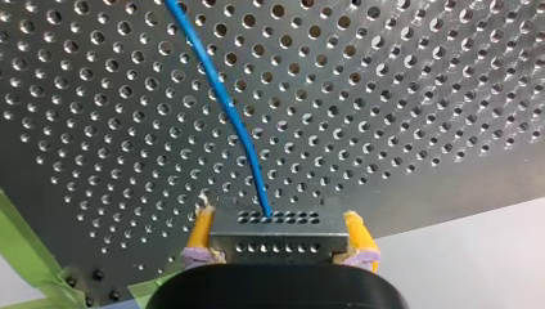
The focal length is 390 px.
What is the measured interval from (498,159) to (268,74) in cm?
20.2

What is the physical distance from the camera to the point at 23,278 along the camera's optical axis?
14.69 inches

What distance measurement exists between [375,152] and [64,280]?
31.4 centimetres

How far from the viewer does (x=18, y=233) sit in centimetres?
34.4

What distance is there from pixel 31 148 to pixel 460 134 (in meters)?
0.337

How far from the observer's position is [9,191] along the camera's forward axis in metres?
0.321

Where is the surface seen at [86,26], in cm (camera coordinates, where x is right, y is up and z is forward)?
(-12.4, 9.2, 25.7)

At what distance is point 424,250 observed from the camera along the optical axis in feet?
1.217

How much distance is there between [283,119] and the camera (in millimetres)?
295

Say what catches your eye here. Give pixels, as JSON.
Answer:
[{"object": "connector", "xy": [283, 240]}]

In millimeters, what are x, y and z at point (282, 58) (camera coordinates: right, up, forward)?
(6, 75, 271)

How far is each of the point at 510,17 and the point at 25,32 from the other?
0.326 m

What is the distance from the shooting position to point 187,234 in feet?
1.150

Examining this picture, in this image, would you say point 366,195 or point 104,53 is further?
point 366,195

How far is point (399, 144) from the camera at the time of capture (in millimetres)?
309

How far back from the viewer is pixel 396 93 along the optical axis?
28.7 centimetres

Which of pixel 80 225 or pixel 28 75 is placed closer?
pixel 28 75

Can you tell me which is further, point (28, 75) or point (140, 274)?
point (140, 274)
